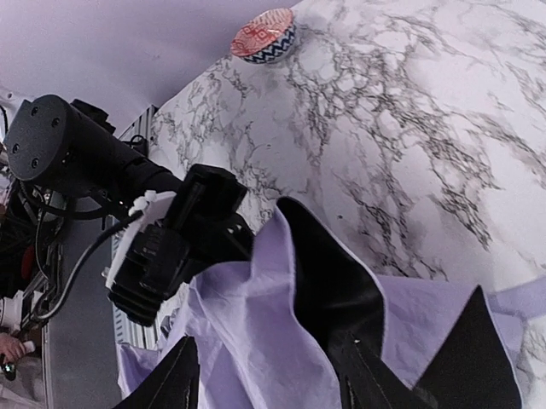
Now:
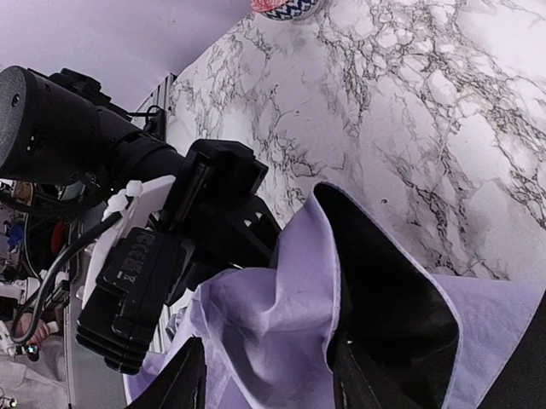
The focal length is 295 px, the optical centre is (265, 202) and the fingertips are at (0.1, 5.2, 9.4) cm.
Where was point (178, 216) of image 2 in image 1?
[178, 222]
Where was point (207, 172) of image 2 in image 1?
[201, 189]
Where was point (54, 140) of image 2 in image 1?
[83, 157]
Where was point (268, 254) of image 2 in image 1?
[246, 253]
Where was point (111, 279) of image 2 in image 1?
[139, 251]
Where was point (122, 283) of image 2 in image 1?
[147, 254]
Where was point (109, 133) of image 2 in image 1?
[120, 156]
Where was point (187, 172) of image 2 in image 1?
[185, 189]
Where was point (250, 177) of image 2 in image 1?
[233, 196]
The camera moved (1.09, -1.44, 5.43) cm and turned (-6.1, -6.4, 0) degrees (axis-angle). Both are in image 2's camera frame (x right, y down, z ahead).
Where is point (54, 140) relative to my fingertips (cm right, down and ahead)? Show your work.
In image 1: (83, 157)
Lens distortion: too large to triangulate
Depth: about 11.7 cm
Right of the camera: about -10.4 cm
Down from the camera: about -3.1 cm
Offset = (right, down, depth) - fingertips = (-10.4, -3.1, 11.7) - (0.1, 5.2, 9.4) = (-10.5, -8.3, 2.3) cm
Between the fingers? no
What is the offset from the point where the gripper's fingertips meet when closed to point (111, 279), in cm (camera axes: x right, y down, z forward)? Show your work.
In image 1: (139, 251)
Lens distortion: too large to triangulate
Depth: about 7.9 cm
Right of the camera: about -4.7 cm
Down from the camera: about 2.3 cm
Offset = (right, down, depth) - fingertips = (-4.7, 2.3, 7.9) - (0.1, 5.2, 9.4) = (-4.8, -2.9, -1.5) cm
Between the fingers? no
